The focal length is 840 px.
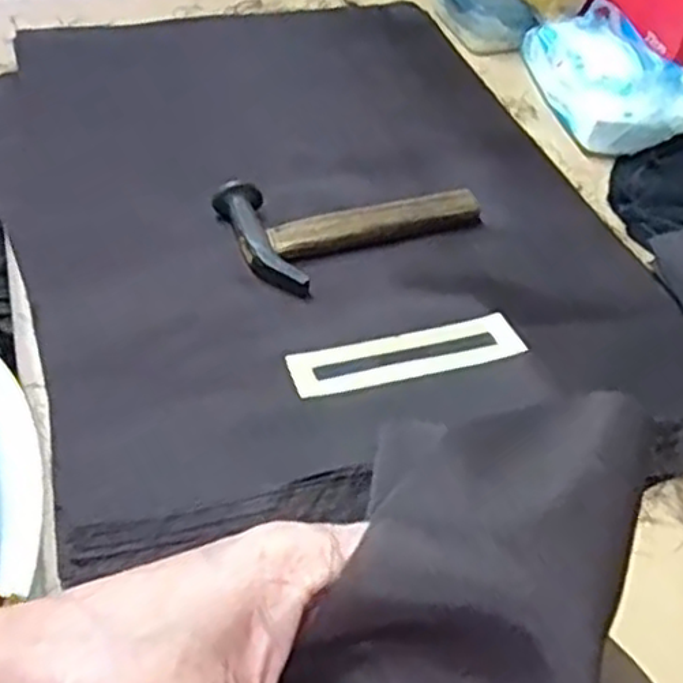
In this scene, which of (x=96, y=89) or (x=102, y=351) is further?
(x=96, y=89)

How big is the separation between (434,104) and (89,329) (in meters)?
0.439

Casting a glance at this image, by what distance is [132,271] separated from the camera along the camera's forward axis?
639 millimetres

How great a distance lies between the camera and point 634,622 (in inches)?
20.00

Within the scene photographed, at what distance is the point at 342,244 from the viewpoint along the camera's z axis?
0.659 meters

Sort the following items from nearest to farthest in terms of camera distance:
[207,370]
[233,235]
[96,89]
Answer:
[207,370] → [233,235] → [96,89]

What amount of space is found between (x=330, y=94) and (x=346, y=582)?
67.7 centimetres

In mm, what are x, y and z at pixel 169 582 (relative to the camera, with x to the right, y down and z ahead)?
(-44, 61, 224)

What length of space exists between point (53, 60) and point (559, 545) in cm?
77.8

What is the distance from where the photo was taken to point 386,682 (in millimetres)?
224

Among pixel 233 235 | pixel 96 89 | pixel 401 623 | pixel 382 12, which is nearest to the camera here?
pixel 401 623

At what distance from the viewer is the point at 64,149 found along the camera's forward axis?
77.8cm

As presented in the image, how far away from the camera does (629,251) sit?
2.318 feet

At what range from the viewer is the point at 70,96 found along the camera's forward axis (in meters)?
0.809

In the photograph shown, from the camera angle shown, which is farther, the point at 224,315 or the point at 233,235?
the point at 233,235

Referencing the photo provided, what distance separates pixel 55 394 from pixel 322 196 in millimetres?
273

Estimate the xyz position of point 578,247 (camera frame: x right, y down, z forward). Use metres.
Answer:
(0.199, -0.081, 0.701)

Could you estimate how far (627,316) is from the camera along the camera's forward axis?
640 millimetres

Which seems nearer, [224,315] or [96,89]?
[224,315]

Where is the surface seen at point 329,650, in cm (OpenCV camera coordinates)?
(-0.3, 7.6, 22.3)

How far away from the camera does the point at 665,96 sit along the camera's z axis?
0.764 metres

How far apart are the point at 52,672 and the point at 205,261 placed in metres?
0.451

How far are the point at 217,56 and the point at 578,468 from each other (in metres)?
0.715
